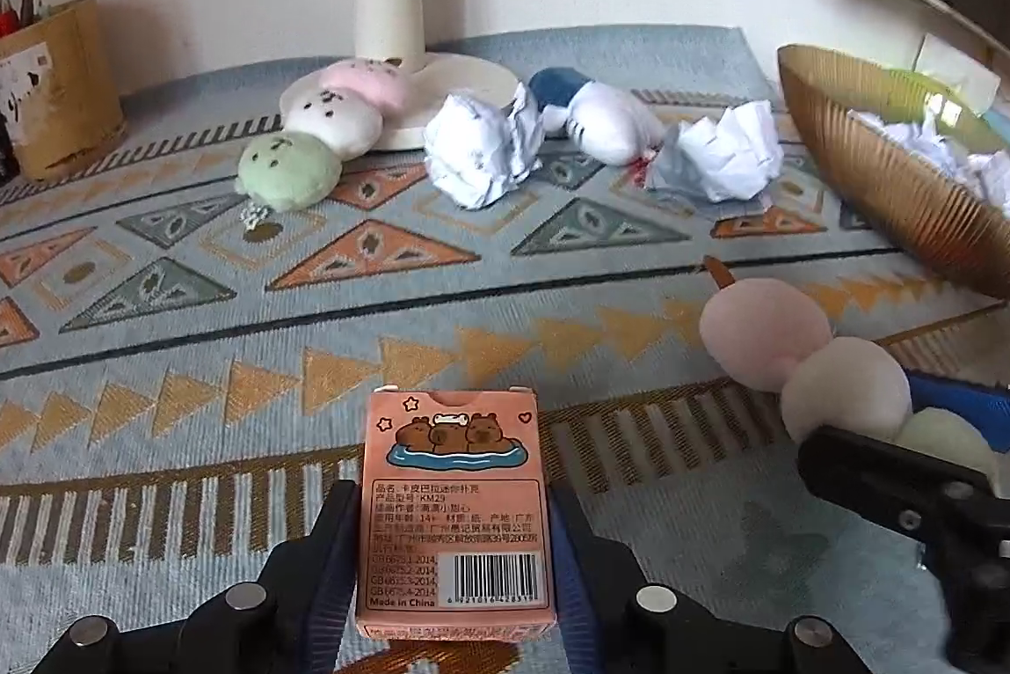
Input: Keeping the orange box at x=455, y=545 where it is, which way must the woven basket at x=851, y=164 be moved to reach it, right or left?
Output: Left.
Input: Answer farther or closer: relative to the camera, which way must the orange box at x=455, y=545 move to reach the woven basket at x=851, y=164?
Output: Farther.
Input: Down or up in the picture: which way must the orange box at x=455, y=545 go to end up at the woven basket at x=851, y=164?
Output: Up.
